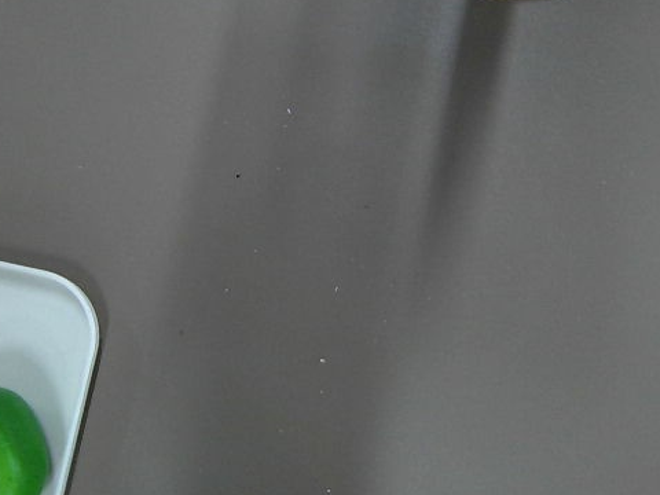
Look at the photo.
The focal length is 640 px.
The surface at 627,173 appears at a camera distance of 32 cm.
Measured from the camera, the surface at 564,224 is 32 cm away.
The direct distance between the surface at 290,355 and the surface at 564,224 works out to 15 cm.
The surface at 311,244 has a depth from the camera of 33 cm.
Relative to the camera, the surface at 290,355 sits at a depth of 33 cm.
